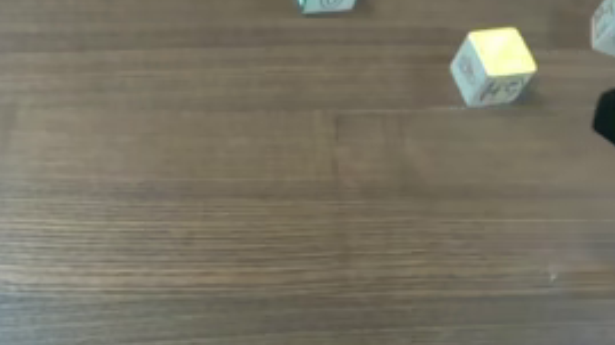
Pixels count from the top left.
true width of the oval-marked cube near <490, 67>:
39 mm.
